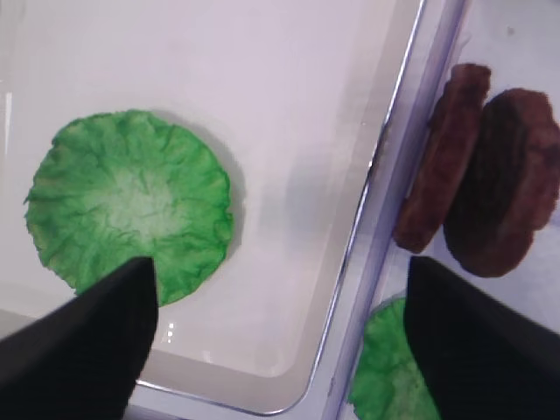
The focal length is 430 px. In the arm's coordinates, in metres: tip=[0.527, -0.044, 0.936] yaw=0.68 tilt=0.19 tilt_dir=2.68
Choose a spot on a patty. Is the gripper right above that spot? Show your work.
Patty: pixel (506, 197)
Going straight down, the gripper lands at: (299, 188)
Offset right in the picture ≈ 0.087 m
Offset up in the picture ≈ 0.015 m (as if seen from straight overhead; perspective puts the point's pixel below the landing spot)
Picture right, in the arm's axes = (cos(yaw), sin(yaw)) = (cos(0.68), sin(0.68)) = (0.778, 0.629)
Picture up, in the arm's axes = (-sin(yaw), cos(yaw)) = (-0.629, 0.778)
Move = offset right × picture right + offset up × picture up = 0.087 × (0.778, 0.629) + 0.015 × (-0.629, 0.778) = (0.058, 0.066) m
New position = tip + move = (0.527, -0.044) + (0.058, 0.066) = (0.585, 0.022) m
Length of the move = √(0.058² + 0.066²) = 0.088 m
Lined up (within 0.02 m)? 0.088 ≥ 0.02, so no
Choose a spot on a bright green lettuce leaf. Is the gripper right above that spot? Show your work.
Bright green lettuce leaf: pixel (129, 185)
Going straight down, the gripper lands at: (299, 188)
Offset right in the picture ≈ -0.101 m
Offset up in the picture ≈ 0.004 m
Picture right, in the arm's axes = (cos(yaw), sin(yaw)) = (cos(0.68), sin(0.68)) = (0.778, 0.629)
Picture up, in the arm's axes = (-sin(yaw), cos(yaw)) = (-0.629, 0.778)
Move = offset right × picture right + offset up × picture up = -0.101 × (0.778, 0.629) + 0.004 × (-0.629, 0.778) = (-0.081, -0.060) m
New position = tip + move = (0.527, -0.044) + (-0.081, -0.060) = (0.446, -0.104) m
Length of the move = √((-0.081)² + (-0.060)²) = 0.101 m
Lined up (within 0.02 m)? 0.101 ≥ 0.02, so no
